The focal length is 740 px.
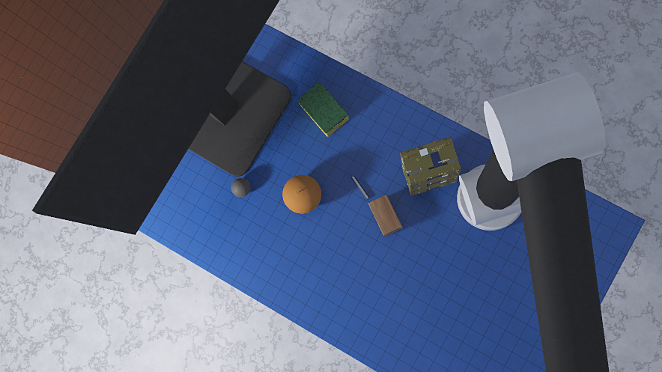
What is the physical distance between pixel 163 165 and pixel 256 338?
2.978 feet

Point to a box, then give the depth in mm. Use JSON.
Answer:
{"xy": [430, 166], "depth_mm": 1344}

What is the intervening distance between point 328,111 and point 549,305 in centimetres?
74.3

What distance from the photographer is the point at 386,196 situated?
1.474 meters

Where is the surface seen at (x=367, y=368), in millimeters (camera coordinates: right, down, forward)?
(101, 510, 2072)

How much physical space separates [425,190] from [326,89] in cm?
28.9

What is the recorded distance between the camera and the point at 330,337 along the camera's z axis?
4.863ft

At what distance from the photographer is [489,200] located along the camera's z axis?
50.07 inches

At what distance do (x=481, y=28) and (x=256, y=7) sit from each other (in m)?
1.012

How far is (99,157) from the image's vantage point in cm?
111.8

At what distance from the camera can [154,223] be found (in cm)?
155.8

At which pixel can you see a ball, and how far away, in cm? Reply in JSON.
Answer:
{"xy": [240, 187], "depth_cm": 150.8}

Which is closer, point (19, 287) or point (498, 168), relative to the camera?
point (498, 168)

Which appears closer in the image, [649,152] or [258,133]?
[258,133]

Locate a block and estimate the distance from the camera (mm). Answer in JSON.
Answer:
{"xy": [385, 215], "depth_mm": 1468}

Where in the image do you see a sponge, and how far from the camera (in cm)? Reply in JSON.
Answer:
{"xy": [323, 109], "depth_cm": 151.3}

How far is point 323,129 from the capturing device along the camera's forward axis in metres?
1.507

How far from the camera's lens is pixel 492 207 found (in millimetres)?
1335

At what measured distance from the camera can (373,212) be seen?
57.95 inches

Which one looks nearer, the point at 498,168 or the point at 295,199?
the point at 498,168

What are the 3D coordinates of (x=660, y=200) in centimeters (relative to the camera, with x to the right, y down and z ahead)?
(90.8, 3.9, 204.8)
